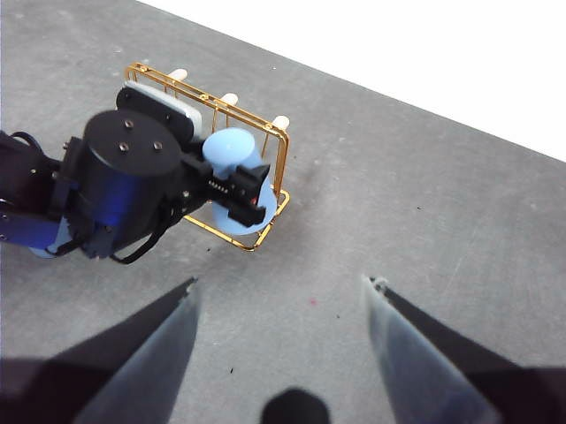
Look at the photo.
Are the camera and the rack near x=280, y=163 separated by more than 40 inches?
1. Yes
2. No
2. No
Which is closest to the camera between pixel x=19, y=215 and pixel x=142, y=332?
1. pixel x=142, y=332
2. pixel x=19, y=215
1. pixel x=142, y=332
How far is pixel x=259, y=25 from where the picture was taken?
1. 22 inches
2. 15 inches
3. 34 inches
3. 34 inches
